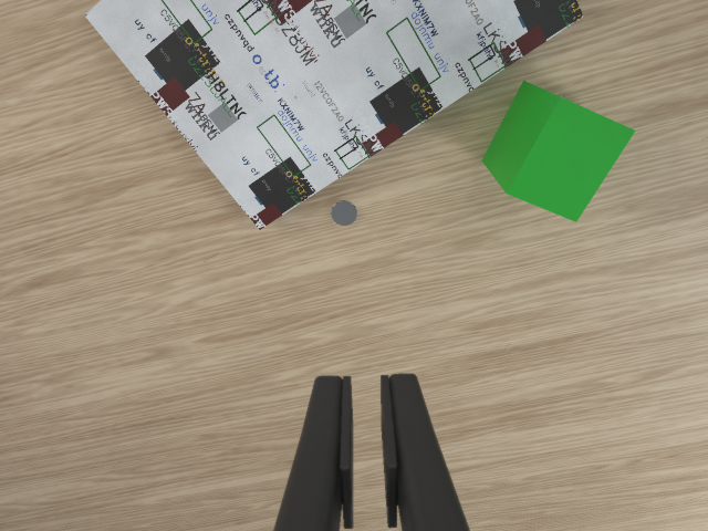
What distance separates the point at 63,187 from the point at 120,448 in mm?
267

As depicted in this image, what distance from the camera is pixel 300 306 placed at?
41.6 centimetres

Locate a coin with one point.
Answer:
(344, 212)

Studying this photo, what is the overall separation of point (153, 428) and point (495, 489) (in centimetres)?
34.1

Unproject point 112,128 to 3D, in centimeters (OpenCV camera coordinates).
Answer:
(-17.0, -9.6, 35.4)

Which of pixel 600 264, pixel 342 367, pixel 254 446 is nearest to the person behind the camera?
pixel 600 264

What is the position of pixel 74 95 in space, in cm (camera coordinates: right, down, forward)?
(-19.1, -11.6, 34.5)

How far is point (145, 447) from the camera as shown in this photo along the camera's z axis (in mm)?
493

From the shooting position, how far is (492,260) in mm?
392

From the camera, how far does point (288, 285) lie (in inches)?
16.04

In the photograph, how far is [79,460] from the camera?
504mm

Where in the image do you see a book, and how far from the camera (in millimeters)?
(313,76), 321 millimeters

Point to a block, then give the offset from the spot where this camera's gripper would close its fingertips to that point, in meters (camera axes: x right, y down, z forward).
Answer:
(553, 151), offset (0.107, -0.105, 0.129)

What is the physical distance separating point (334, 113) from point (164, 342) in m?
0.25

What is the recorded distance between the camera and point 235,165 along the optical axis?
1.141 ft

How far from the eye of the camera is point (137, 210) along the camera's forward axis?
38.2 cm

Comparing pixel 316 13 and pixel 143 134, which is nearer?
pixel 316 13

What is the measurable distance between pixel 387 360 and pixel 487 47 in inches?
10.11

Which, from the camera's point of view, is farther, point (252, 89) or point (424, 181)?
point (424, 181)

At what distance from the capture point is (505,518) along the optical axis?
0.53 metres
